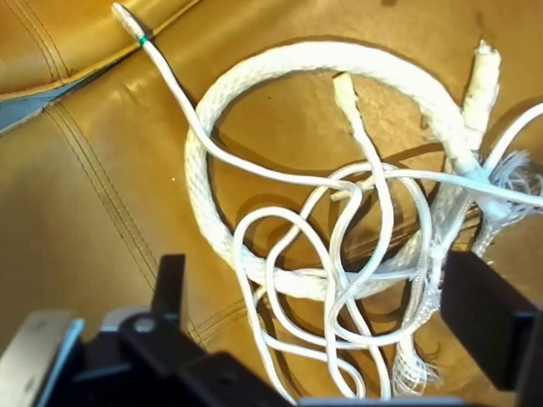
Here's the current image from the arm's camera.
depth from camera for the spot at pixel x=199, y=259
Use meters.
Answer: approx. 0.424 meters
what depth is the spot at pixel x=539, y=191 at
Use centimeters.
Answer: approx. 37.2 centimeters
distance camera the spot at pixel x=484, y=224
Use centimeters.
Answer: approx. 38.0 centimeters
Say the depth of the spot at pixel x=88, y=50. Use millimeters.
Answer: approx. 381 millimeters
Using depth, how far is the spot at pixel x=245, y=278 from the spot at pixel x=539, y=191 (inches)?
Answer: approx. 8.2 inches
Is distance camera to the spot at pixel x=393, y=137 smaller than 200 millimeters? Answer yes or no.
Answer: no
